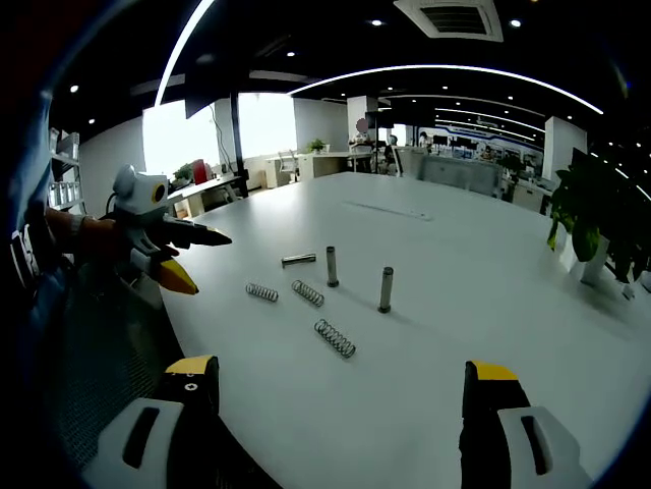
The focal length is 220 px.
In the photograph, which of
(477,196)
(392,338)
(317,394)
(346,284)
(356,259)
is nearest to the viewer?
(317,394)

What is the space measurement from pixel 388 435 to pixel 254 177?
15.974ft

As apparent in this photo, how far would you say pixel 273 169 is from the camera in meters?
4.103

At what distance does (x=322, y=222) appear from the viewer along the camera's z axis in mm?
526

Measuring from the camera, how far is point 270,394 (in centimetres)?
16.5

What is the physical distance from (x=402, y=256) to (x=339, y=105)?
575.7cm

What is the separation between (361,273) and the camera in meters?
0.330

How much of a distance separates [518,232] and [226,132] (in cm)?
445.7

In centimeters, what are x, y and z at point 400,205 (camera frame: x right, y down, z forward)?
(20.1, -16.9, 63.6)

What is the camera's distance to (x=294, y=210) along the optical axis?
632 mm

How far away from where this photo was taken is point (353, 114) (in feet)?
13.563

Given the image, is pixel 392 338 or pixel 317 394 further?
pixel 392 338

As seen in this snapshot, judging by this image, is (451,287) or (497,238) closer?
(451,287)

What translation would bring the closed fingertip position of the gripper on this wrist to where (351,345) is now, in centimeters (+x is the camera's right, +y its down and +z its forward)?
(1.2, 2.4, 7.8)

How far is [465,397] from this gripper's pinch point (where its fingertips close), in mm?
78

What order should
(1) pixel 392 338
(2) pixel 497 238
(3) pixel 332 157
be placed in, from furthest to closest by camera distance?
(3) pixel 332 157 > (2) pixel 497 238 > (1) pixel 392 338

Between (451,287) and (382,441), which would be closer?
(382,441)

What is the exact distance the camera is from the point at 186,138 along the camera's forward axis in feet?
9.128

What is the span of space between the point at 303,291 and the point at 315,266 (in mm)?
75

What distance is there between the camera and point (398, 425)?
0.441 ft

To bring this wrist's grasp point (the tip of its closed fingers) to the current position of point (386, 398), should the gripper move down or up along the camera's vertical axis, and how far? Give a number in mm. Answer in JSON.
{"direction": "down", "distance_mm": 61}

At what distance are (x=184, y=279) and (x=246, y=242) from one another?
302 mm

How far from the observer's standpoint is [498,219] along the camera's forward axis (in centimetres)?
54.3

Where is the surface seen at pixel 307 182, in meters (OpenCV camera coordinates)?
(-0.139, -0.380, 1.016)

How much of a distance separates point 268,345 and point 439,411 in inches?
7.36

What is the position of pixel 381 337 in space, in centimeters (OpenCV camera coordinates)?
(5.1, 8.5, 22.2)

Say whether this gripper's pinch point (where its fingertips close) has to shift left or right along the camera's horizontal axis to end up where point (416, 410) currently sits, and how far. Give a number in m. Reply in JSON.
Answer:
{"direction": "right", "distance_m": 0.066}
